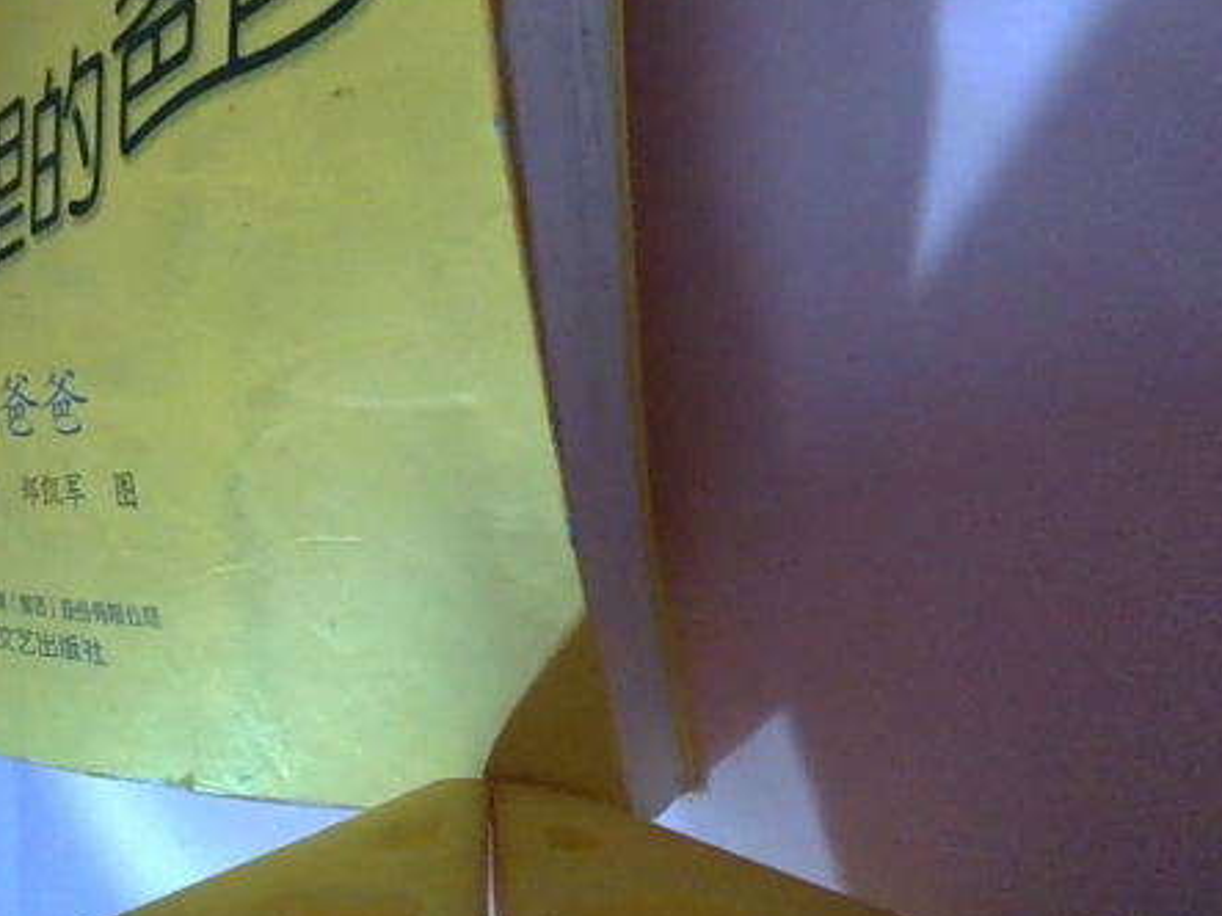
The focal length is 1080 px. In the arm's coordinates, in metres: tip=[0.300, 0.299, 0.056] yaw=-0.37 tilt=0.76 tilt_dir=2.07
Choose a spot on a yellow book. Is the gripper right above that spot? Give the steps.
Yellow book: at (142, 315)
Going straight down, the gripper lands at: (491, 837)
Offset right in the image ≈ -0.045 m
Offset up in the image ≈ 0.048 m
Image right, in the arm's axes = (cos(yaw), sin(yaw)) = (cos(-0.37), sin(-0.37)) = (0.932, -0.362)
Image up, in the arm's axes = (-sin(yaw), cos(yaw)) = (0.362, 0.932)
Move = offset right · image right + offset up · image up = -0.045 · (0.932, -0.362) + 0.048 · (0.362, 0.932) = (-0.025, 0.061) m
Target = tip + move = (0.300, 0.299) + (-0.025, 0.061) = (0.275, 0.360) m
Distance to move = √((-0.025)² + 0.061²) = 0.066 m
Lined up (within 0.02 m)? 0.066 ≥ 0.02, so no
